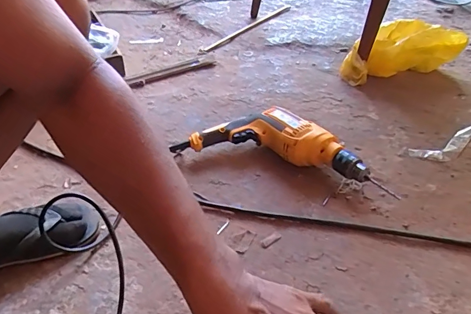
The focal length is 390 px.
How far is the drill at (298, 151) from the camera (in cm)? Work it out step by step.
Endpoints: (168, 148), (395, 194)
Real size ~ 43.9 cm
Size in pixels = sqrt((395 - 168)**2 + (194 - 148)**2) = 232 px
Depth = focal length * real size / size in pixels = 390 * 43.9 / 232 = 73.8 cm
